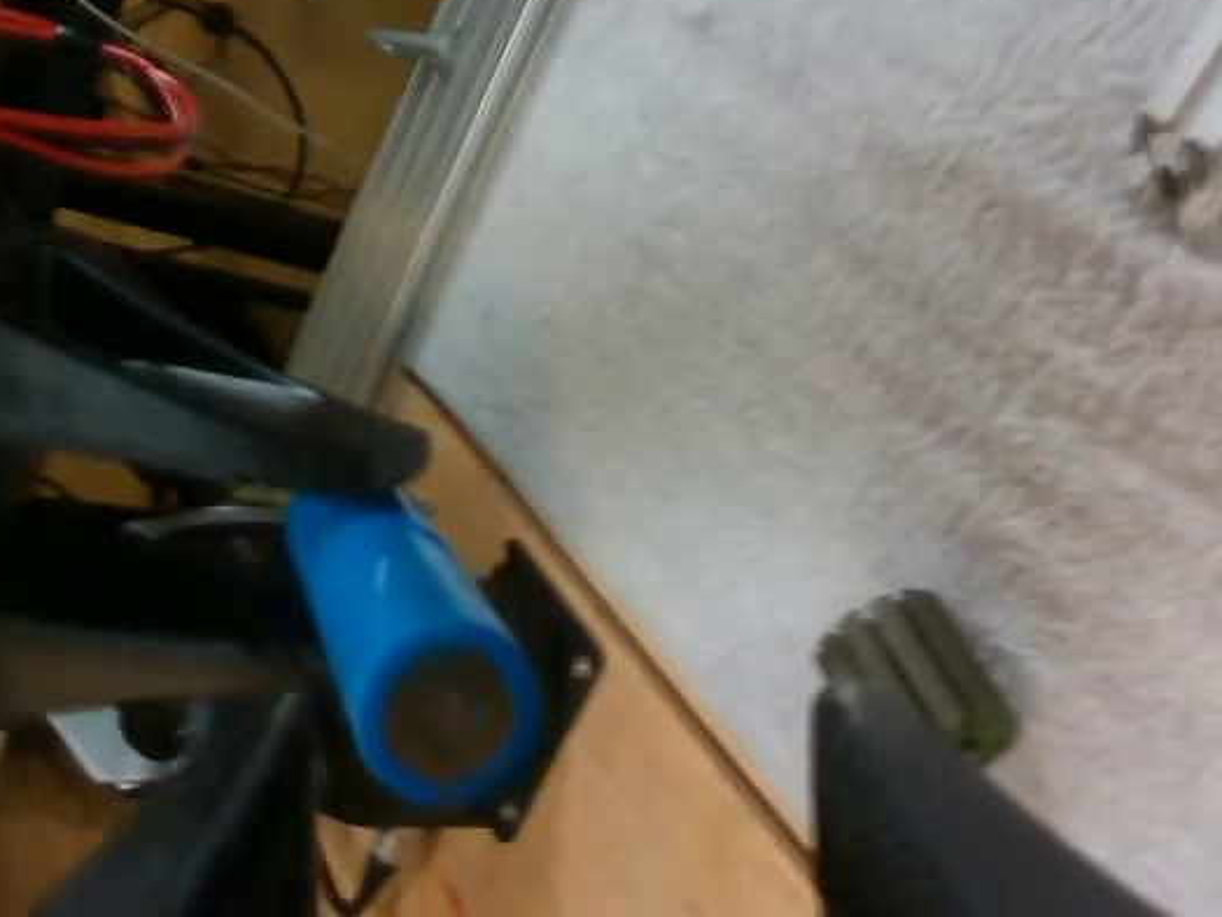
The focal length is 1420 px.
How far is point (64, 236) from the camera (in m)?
0.220
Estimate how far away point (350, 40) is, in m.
2.285
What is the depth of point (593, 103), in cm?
59.6
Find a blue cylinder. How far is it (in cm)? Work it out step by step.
Location: (437, 684)
Opposite edges: (332, 669), (493, 613)
Apparent span = sqrt((493 - 332)**2 + (669 - 613)**2) = 170 px
True span ~ 1.8 cm
Distance = focal length * true span / apparent span = 1420 * 1.8 / 170 = 15.0 cm
